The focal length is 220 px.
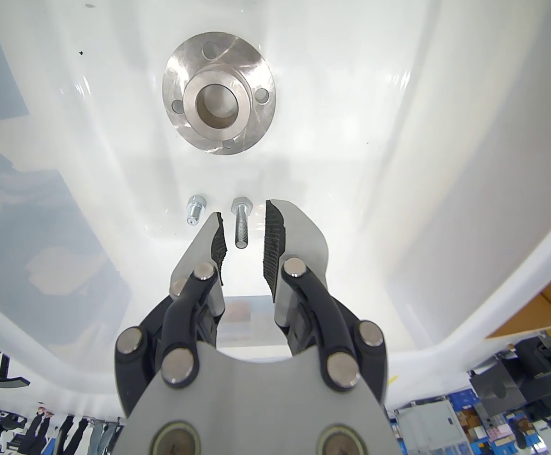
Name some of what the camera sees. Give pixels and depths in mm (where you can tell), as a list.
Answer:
- shorter bolt (195,207): 142 mm
- round metal flange (218,106): 96 mm
- long silver bolt (240,223)

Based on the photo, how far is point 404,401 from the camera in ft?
14.14

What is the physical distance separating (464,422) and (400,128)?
6.64m

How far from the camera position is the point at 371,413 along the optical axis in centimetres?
5.2

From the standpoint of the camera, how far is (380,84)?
0.11m

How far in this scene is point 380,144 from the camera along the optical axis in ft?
0.45

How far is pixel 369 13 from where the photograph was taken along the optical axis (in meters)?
0.09

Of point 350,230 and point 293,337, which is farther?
point 350,230

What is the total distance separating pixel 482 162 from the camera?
14.4 cm

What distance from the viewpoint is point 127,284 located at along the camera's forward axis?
0.621 ft

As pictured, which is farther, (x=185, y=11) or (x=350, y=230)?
(x=350, y=230)

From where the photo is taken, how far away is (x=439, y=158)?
0.486 feet

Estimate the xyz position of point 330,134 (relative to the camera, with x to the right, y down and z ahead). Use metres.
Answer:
(0.031, -0.055, 0.129)

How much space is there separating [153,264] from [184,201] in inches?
3.02

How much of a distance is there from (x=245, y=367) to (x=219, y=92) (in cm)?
10.5

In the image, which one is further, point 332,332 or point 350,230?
point 350,230

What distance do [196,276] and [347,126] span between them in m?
0.12

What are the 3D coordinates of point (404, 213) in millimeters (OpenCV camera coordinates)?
(102, -11, 177)
